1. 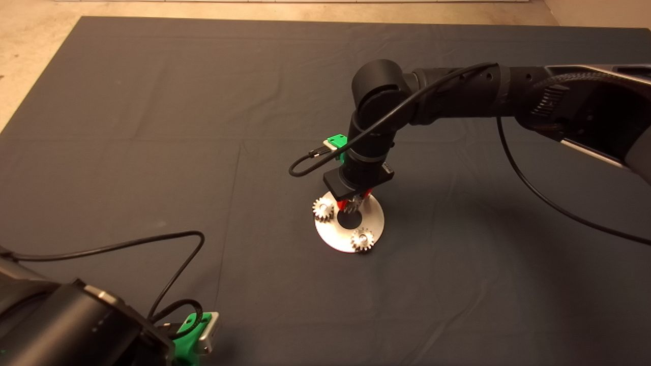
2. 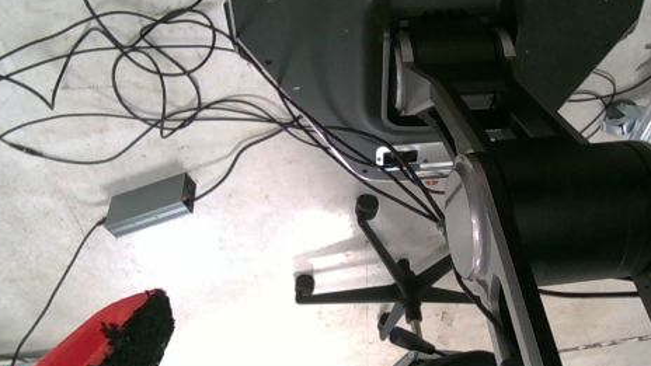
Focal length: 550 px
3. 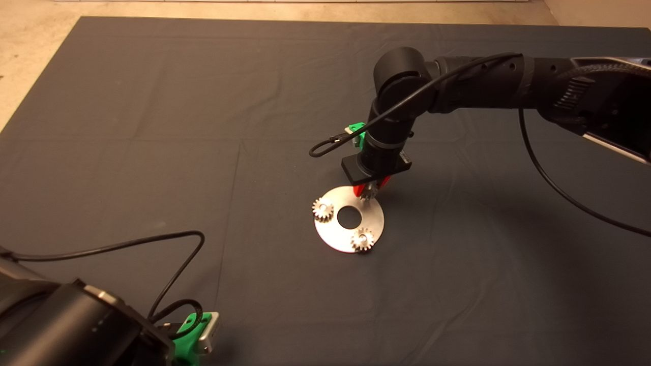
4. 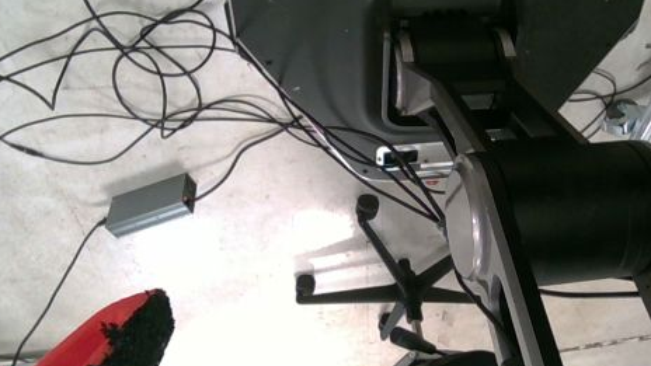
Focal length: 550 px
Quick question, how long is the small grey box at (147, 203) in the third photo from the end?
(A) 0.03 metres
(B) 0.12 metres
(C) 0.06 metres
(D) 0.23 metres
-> D
